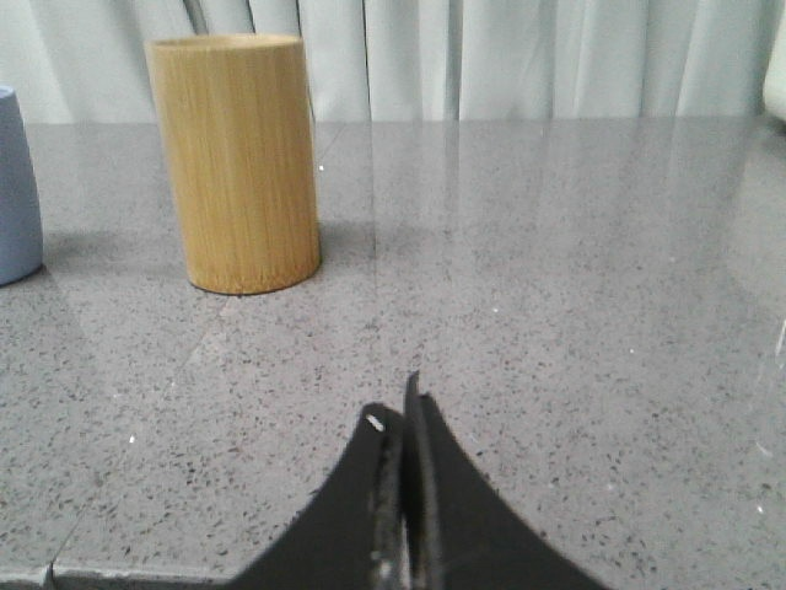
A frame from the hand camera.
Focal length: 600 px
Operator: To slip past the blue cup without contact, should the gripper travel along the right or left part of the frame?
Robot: right
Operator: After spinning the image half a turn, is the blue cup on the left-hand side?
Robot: no
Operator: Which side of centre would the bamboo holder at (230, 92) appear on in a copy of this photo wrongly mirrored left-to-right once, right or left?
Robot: right
